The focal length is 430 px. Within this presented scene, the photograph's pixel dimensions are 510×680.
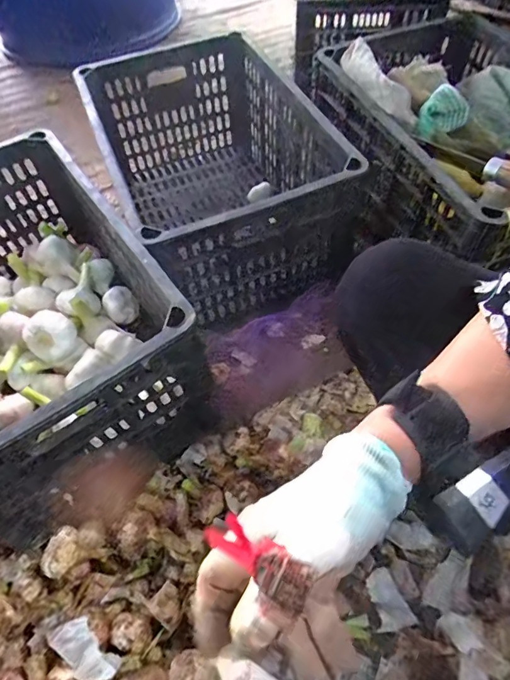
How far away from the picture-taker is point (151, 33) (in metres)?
1.514

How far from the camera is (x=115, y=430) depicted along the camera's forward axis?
48.2 cm

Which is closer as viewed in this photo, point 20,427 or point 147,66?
point 20,427

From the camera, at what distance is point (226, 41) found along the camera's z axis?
75.5 cm

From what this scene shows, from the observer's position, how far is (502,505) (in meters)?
0.241

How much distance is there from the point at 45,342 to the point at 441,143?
2.076ft

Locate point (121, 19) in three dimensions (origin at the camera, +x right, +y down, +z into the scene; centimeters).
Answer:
(-43.0, -103.5, 139.5)

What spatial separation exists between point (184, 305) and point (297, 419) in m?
0.368

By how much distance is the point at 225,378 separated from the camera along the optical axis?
2.170 ft

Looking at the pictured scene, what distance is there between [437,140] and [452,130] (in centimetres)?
6.9

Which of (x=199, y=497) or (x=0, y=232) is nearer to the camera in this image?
(x=199, y=497)

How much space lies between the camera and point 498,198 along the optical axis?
58.0cm

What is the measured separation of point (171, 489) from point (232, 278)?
30.2cm

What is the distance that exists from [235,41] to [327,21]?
26.1cm

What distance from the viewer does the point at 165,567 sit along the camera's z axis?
0.566 meters

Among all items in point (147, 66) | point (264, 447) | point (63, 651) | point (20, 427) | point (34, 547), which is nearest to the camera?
point (20, 427)

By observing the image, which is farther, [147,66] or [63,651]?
[147,66]

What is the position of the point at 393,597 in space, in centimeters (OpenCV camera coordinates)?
(17.7, 32.8, 55.0)

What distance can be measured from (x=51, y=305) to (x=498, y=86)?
2.700 feet

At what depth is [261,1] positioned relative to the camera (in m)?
1.470

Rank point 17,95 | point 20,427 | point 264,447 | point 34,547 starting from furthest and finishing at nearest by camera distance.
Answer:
point 17,95, point 264,447, point 34,547, point 20,427

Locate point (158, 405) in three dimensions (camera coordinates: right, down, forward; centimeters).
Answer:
(-11.0, 7.5, 49.5)

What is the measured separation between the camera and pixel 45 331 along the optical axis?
1.840ft
